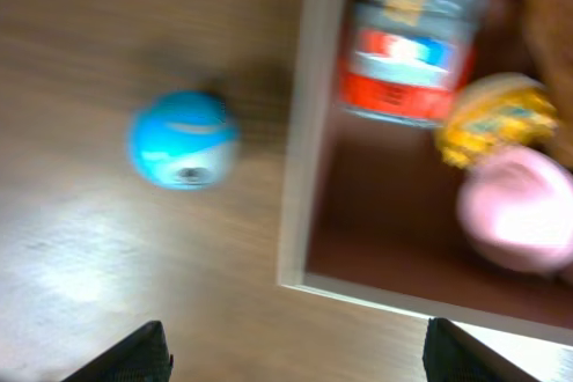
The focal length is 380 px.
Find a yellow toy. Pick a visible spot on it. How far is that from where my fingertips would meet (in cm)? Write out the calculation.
Where the fingertips would meet: at (297, 339), depth ~ 9.5 cm
Yellow toy: at (504, 112), depth ~ 17.5 cm
Forward = object depth - fingertip depth = 17.5 - 9.5 = 8.0 cm
Right of the fingertips ~ 9.6 cm
Down from the fingertips ~ -7.8 cm
Total distance = sqrt(forward**2 + right**2 + down**2) = sqrt(8.0**2 + 9.6**2 + (-7.8)**2) = 14.7 cm
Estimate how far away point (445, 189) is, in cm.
23.2
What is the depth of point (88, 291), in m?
0.32
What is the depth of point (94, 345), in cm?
33.7
